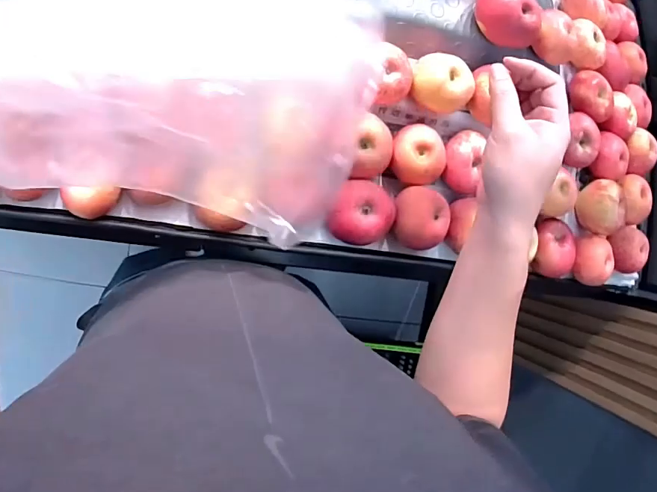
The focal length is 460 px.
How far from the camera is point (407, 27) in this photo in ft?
1.79

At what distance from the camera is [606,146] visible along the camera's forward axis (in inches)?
24.61

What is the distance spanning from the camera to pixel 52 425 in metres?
0.19

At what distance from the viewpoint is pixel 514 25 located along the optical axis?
50.6 cm

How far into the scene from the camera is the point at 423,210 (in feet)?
1.85

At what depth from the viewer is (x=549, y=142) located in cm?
33.1

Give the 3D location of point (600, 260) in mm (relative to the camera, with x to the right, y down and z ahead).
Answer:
(430, 20, 619)

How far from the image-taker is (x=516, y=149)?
1.093 ft

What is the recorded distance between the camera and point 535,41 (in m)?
0.54

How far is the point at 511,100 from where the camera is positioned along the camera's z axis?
0.34 m
